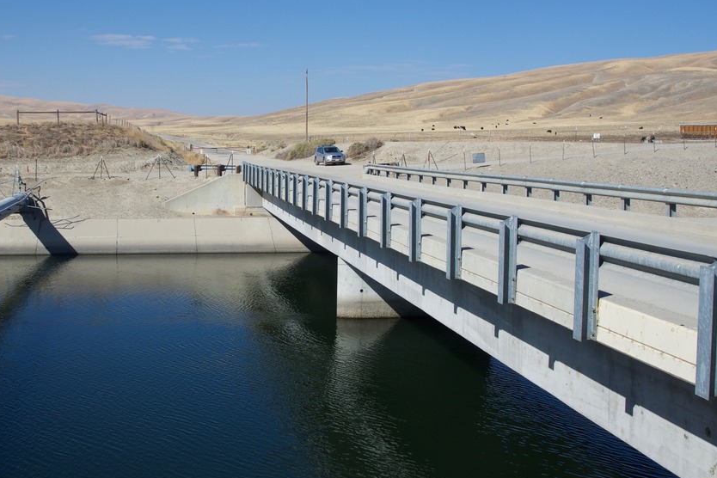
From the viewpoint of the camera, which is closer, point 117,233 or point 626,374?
point 626,374

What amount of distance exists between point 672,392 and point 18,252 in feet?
118

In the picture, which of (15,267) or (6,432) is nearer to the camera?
(6,432)

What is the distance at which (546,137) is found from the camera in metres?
66.9

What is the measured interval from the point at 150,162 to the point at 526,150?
2453 cm

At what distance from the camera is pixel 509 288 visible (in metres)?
9.76

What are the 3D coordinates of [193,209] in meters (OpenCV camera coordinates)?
(-8.99, -1.61, 42.19)

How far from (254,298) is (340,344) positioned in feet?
22.8

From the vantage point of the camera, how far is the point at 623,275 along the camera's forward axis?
33.3 ft

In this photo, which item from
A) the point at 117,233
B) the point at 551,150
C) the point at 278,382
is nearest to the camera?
the point at 278,382

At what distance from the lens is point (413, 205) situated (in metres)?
13.1

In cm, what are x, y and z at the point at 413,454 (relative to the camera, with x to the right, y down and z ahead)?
(98, 395, 1479)

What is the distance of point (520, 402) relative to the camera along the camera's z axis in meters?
17.4

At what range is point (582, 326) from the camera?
26.0 ft

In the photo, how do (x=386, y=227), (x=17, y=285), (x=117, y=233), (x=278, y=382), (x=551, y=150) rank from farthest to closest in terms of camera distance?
(x=551, y=150)
(x=117, y=233)
(x=17, y=285)
(x=278, y=382)
(x=386, y=227)

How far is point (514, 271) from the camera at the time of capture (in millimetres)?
9744

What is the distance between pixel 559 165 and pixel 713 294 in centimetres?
3563

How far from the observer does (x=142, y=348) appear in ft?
69.9

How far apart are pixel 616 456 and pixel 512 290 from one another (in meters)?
6.24

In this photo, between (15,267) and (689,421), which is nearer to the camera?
(689,421)

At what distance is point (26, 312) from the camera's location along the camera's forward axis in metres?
25.7

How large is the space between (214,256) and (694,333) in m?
33.1

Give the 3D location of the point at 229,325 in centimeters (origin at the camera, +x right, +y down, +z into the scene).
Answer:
(-399, 268, 2427)
